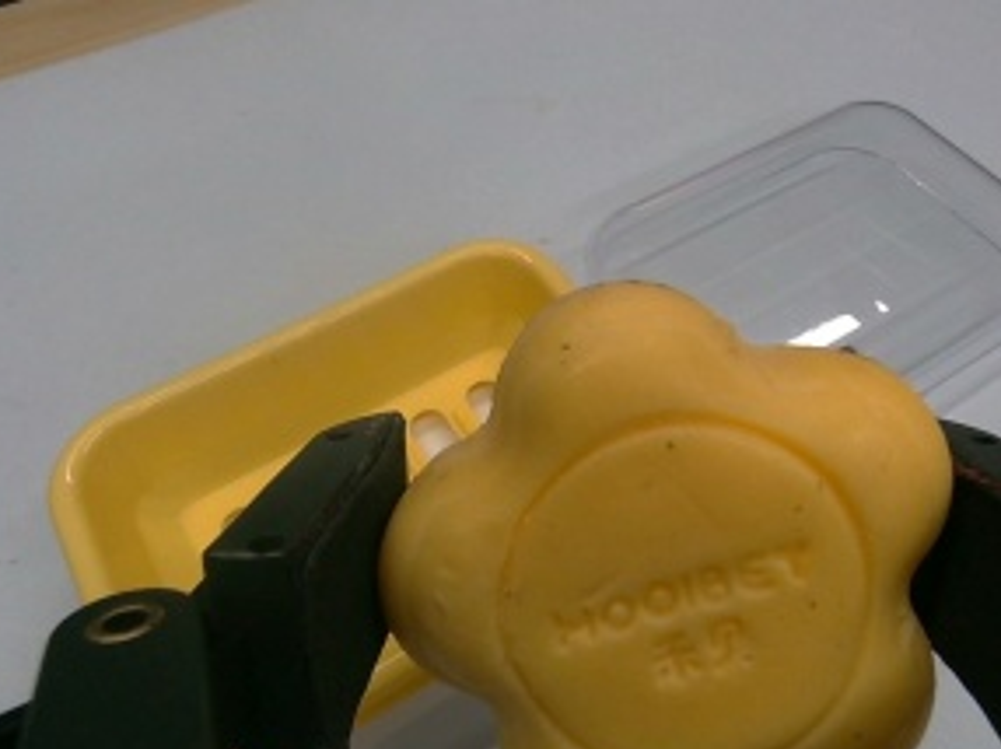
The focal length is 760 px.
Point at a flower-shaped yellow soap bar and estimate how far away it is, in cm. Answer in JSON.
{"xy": [659, 544], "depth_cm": 7.1}
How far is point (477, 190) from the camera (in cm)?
26.1
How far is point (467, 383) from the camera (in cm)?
20.9
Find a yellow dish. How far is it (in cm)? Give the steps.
Position in the image: (169, 463)
Edge pixels: (66, 540), (560, 293)
Size in pixels = sqrt((560 - 66)^2 + (540 - 293)^2) = 552 px
True size ≈ 12.3 cm
Depth = focal length * true size / size in pixels = 760 * 12.3 / 552 = 16.9 cm
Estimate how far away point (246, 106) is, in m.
0.28
